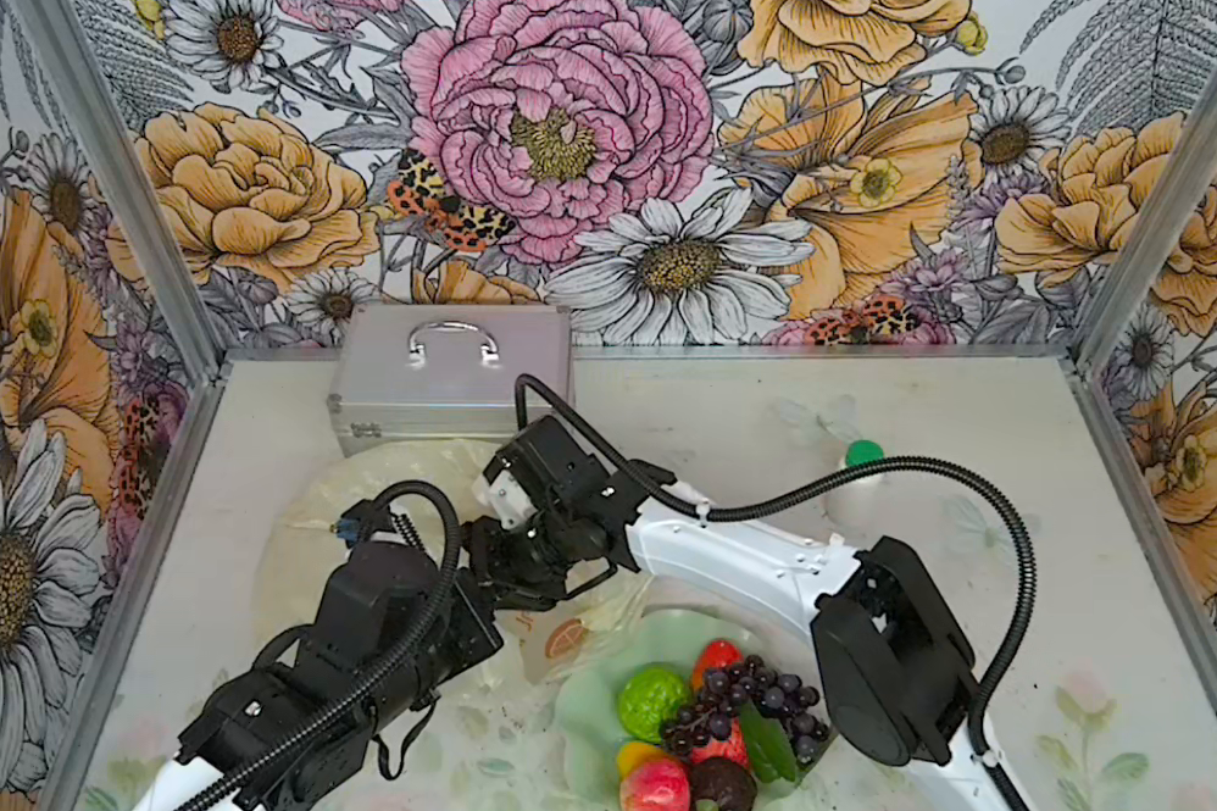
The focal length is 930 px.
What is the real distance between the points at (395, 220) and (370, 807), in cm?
66.7
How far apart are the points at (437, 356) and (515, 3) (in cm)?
37.2
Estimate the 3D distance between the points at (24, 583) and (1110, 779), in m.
1.06
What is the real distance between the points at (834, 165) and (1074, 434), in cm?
46.8
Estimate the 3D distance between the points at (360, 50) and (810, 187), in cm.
52.6
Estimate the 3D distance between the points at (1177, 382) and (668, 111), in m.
0.69
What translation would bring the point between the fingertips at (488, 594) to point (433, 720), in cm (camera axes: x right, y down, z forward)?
-2.3, 6.9, -12.0
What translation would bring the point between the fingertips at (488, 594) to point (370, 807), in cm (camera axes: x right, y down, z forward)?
-12.0, 21.0, 7.8
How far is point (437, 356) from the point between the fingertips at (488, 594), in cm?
34.0
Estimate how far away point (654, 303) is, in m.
1.24
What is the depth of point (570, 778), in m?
0.83
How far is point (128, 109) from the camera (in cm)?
102.0
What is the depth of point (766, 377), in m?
1.22
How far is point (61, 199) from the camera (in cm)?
96.8
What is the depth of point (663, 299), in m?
1.23
